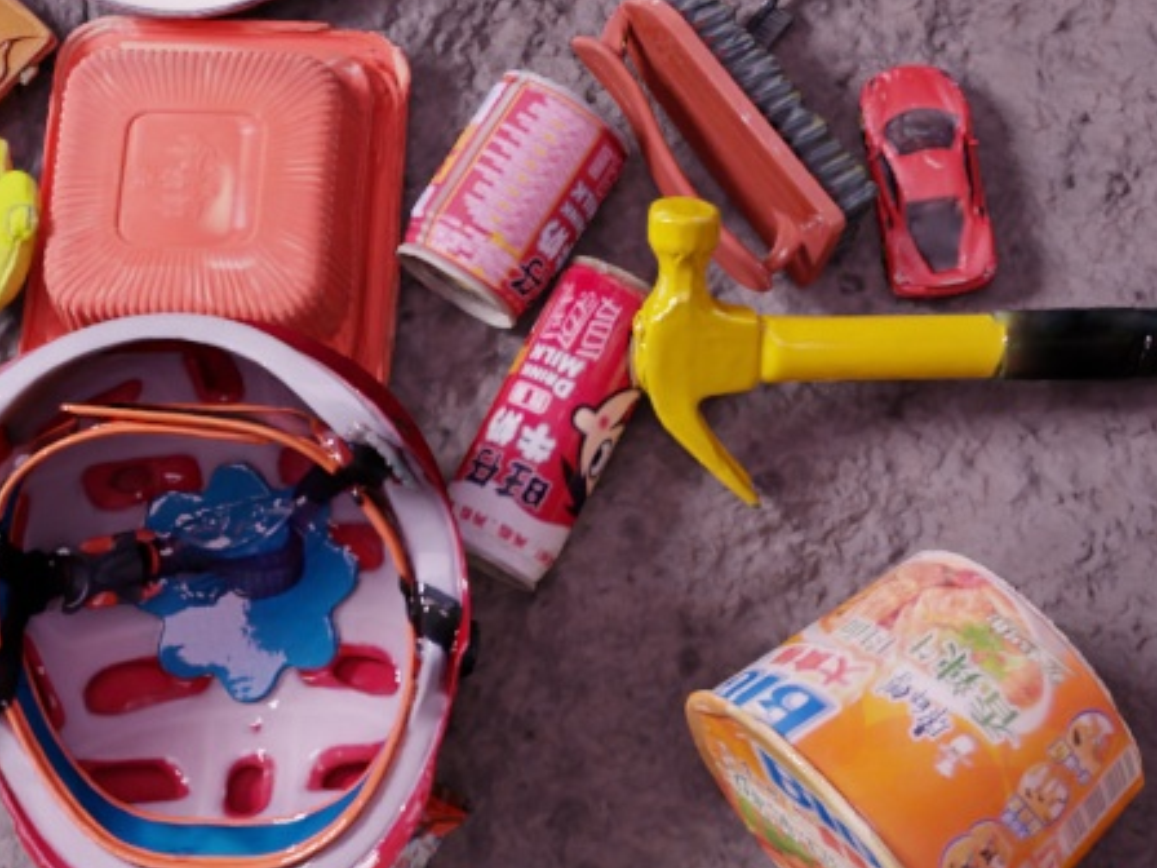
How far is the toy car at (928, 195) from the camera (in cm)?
102.1
